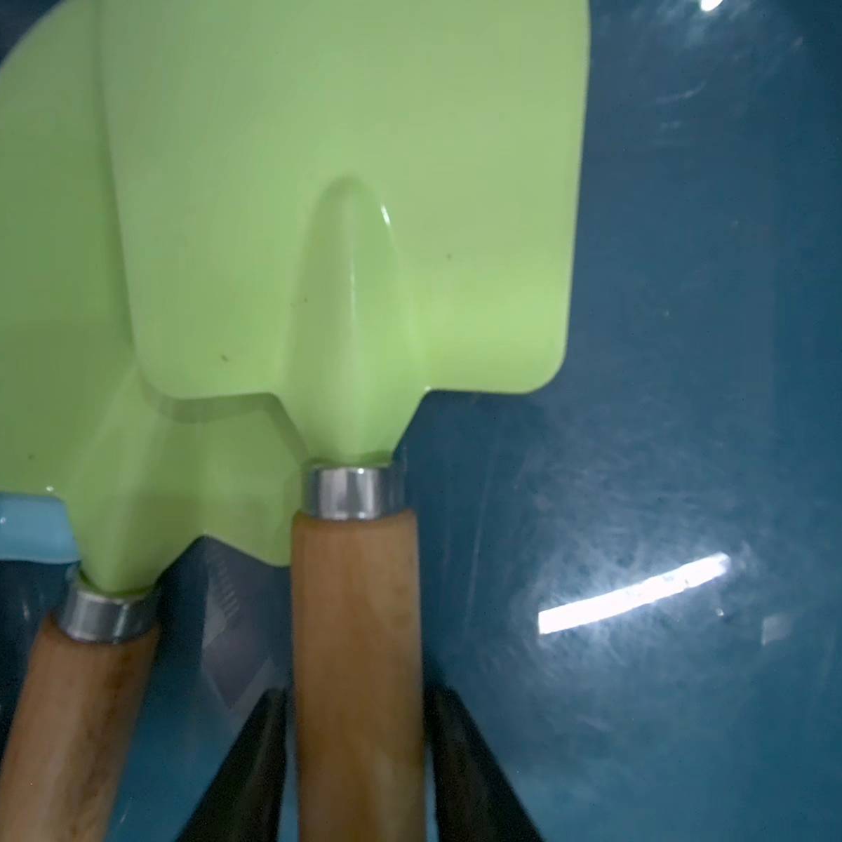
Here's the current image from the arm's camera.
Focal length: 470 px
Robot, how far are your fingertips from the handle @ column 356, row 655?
approx. 2.6 cm
